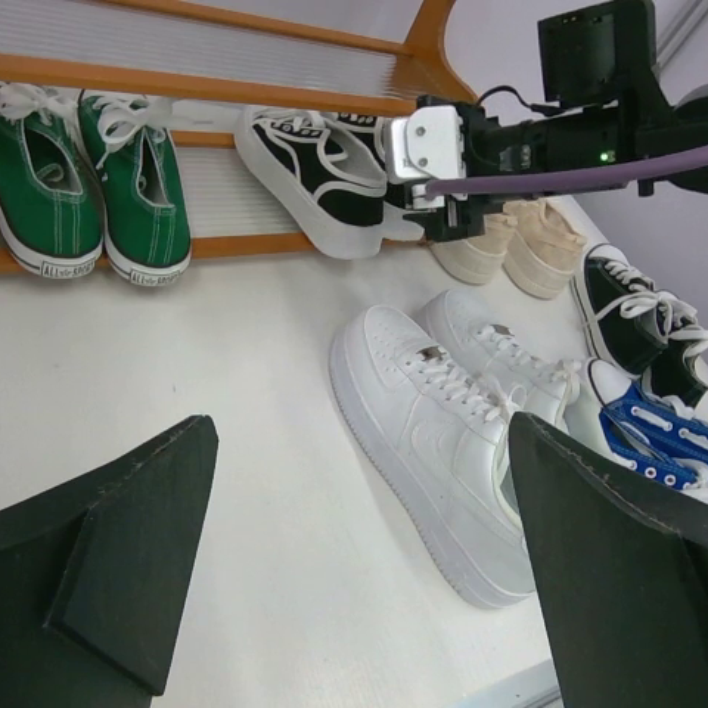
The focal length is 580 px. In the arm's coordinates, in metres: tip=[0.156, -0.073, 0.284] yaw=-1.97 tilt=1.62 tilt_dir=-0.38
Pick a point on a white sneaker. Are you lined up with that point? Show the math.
White sneaker: pixel (456, 317)
Spot straight below the gripper: (183, 680)
Offset right in the image ≈ 0.185 m
Offset up in the image ≈ 0.328 m
Image right, in the arm's axes = (cos(yaw), sin(yaw)) = (cos(-1.97), sin(-1.97)) = (-0.389, -0.921)
Image up, in the arm's axes = (-sin(yaw), cos(yaw)) = (0.921, -0.389)
Move = offset right × image right + offset up × image up = 0.185 × (-0.389, -0.921) + 0.328 × (0.921, -0.389) = (0.230, -0.298) m
Target = tip + move = (0.156, -0.073) + (0.230, -0.298) = (0.386, -0.371) m
Distance to move = √(0.230² + (-0.298)²) = 0.376 m
Lined up (within 0.02 m)? 0.376 ≥ 0.02, so no
